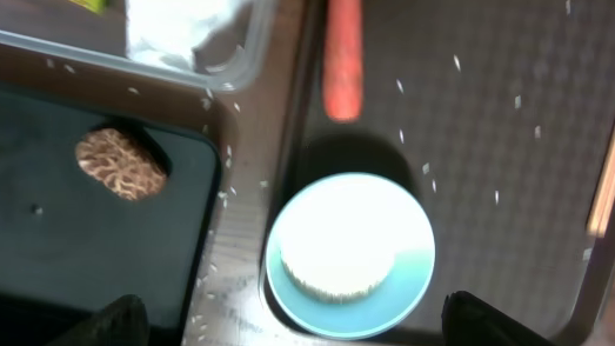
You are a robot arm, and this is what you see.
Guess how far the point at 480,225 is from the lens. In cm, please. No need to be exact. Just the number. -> 33
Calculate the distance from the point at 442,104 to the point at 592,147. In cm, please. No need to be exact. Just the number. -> 14
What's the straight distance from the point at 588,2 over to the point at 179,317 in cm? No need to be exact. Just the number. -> 41
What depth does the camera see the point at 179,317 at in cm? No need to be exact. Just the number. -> 31
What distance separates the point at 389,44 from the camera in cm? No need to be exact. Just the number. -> 30
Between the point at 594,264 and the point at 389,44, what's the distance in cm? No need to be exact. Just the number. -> 27
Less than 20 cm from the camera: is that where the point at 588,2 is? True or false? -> false
